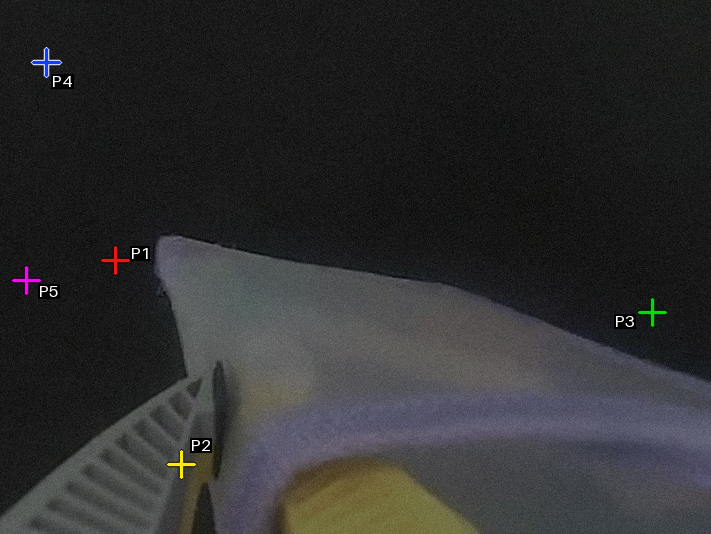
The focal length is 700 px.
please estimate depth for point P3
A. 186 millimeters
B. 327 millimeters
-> B.
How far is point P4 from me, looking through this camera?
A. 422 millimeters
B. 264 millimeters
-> B.
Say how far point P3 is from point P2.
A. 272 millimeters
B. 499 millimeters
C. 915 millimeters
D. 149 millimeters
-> A.
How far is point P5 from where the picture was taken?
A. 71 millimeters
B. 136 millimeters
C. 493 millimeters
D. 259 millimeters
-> D.
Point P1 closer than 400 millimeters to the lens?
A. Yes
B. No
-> A.
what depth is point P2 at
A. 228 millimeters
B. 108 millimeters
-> B.
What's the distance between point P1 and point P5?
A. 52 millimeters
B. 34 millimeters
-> B.
